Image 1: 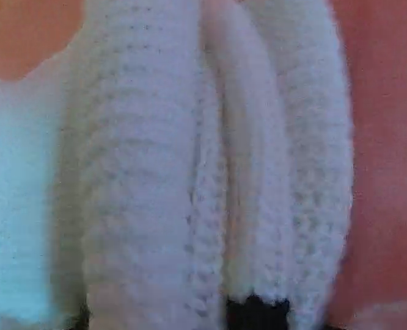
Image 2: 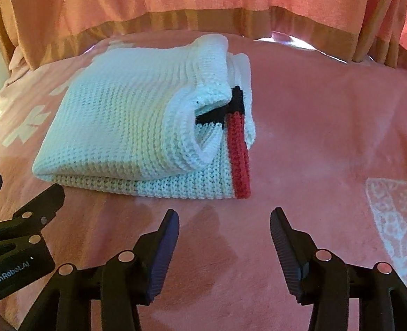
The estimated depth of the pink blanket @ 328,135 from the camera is 0.206 m.
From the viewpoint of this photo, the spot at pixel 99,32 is 0.418 m away.
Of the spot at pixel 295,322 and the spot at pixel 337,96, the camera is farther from the spot at pixel 337,96.
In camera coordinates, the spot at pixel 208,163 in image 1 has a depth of 0.092 m.
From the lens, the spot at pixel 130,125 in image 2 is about 0.180 m away.
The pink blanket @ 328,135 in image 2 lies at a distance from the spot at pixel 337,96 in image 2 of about 0.093 m.
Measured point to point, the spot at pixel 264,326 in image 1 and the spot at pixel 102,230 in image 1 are 0.045 m apart.
